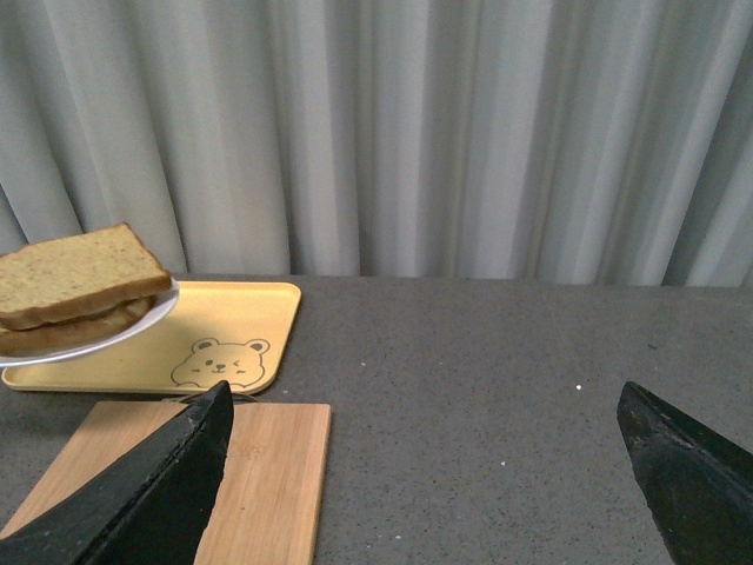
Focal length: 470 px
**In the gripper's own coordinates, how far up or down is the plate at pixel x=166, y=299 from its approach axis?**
It's 17.1 cm down.

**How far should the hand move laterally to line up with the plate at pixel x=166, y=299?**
Maybe 21.7 cm to the left.

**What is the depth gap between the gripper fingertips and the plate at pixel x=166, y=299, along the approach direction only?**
31.7 cm.

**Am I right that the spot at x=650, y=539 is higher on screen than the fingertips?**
No.

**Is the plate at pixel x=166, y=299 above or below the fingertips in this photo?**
The plate at pixel x=166, y=299 appears above the fingertips in the photo.

